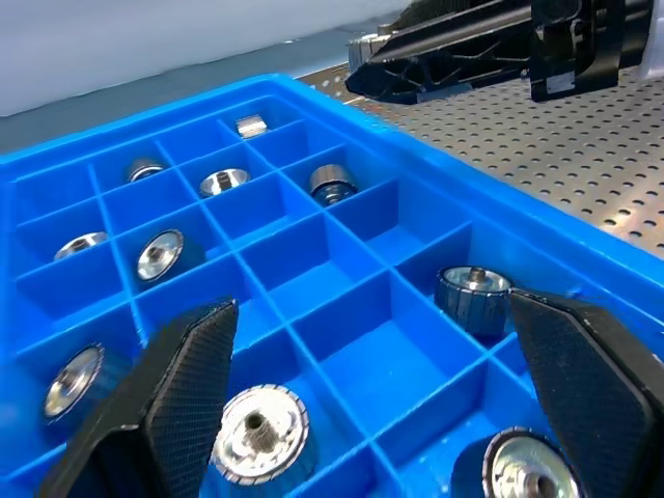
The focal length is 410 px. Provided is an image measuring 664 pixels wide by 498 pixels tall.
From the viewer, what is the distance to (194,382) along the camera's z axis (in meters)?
0.07

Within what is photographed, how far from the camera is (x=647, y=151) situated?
31.2 centimetres

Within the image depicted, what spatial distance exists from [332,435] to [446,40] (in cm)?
15.7

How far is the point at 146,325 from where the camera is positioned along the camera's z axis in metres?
0.19

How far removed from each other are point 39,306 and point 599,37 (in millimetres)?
282

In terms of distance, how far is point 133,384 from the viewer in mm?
66

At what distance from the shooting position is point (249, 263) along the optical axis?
21.3 cm

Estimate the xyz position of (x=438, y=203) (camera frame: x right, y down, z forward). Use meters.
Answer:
(0.056, -0.027, 0.214)

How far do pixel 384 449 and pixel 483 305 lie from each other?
74mm

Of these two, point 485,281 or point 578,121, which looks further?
point 578,121

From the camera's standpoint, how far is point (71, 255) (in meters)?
0.21

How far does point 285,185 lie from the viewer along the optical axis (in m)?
0.25

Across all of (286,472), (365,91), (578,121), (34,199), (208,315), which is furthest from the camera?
(578,121)

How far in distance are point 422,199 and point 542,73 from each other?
0.289 feet

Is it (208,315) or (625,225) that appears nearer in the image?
(208,315)

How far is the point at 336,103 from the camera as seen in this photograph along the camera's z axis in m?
0.28

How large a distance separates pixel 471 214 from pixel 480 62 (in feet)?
0.24

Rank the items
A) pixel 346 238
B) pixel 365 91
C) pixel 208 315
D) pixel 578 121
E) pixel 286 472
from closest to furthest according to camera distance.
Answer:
pixel 208 315, pixel 286 472, pixel 365 91, pixel 346 238, pixel 578 121

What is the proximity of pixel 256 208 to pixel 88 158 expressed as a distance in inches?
5.46

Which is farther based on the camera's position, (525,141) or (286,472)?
(525,141)

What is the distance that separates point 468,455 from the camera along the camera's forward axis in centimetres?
13.6

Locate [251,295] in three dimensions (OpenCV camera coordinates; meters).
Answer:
(-0.043, 0.022, 0.218)

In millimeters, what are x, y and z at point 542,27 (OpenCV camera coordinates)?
(72, -78, 135)
